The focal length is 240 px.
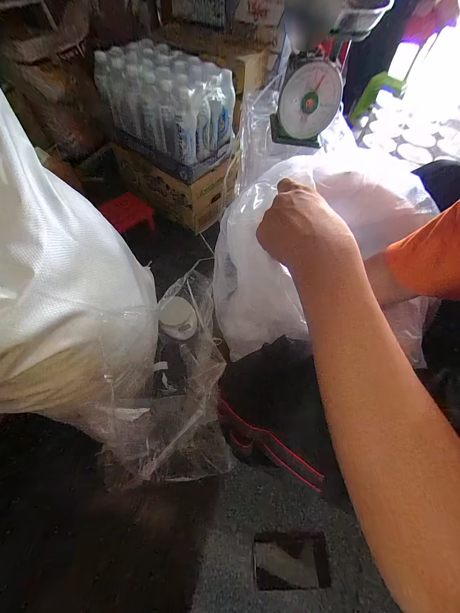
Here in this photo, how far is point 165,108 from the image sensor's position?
0.652 m

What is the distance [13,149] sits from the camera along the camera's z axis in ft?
1.092

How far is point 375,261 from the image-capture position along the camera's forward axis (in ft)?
1.127

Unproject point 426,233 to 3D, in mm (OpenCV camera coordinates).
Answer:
(228, -85, 281)

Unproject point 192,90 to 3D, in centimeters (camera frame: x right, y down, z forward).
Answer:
(-10.0, -56.8, 63.2)

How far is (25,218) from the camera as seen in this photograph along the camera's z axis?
300 millimetres

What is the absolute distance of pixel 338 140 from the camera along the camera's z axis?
2.282ft

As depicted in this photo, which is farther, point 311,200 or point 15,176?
point 15,176

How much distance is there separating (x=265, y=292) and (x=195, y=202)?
2.283 ft

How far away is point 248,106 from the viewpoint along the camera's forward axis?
700 mm

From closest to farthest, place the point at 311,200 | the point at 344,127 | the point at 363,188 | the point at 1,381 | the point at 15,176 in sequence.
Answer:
the point at 311,200
the point at 1,381
the point at 15,176
the point at 363,188
the point at 344,127

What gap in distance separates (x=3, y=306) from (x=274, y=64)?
1.411 metres

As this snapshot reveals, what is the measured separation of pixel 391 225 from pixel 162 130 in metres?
0.674

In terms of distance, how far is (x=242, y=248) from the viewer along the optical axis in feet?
1.129

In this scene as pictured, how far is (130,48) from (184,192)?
0.399m

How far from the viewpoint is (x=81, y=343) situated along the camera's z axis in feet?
1.068

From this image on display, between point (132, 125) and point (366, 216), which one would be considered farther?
point (132, 125)

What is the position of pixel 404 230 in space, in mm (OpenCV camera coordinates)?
(298, -130, 412)

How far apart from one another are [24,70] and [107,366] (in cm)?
99.3

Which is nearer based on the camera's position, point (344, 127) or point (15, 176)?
point (15, 176)

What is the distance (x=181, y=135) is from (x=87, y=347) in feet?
2.201

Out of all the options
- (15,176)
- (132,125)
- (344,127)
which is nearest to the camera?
(15,176)

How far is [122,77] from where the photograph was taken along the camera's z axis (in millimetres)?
686
